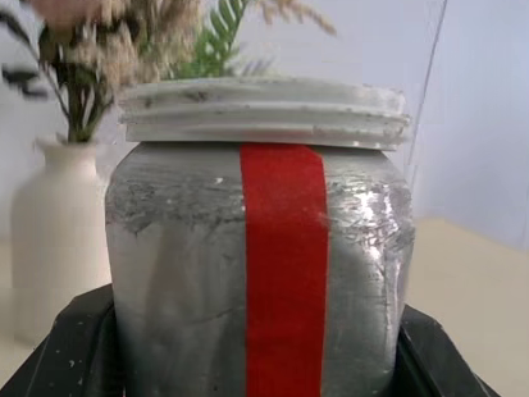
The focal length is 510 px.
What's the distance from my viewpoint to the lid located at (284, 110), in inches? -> The depth is 2.5 in.
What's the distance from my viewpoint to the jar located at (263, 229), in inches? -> The depth is 2.4 in.
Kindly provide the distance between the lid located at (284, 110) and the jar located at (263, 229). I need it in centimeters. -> Around 1.6 cm.
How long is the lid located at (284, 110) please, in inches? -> close to 1.6 in
